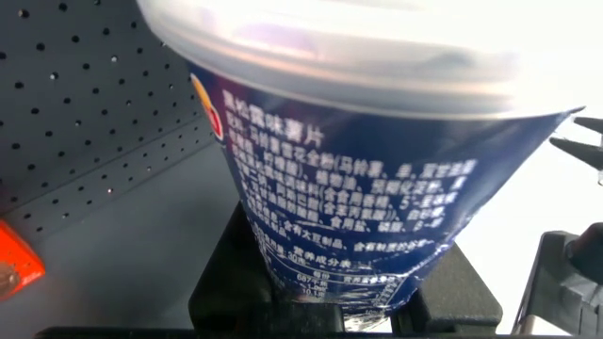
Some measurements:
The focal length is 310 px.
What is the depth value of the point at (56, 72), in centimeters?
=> I'd say 25 centimeters.
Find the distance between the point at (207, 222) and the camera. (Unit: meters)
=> 0.39 meters.
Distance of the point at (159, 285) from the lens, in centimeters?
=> Looks like 34 centimeters.
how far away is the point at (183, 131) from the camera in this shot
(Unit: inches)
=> Roughly 15 inches.
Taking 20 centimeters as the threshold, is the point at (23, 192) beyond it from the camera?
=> yes
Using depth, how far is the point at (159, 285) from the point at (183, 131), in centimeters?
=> roughly 19 centimeters
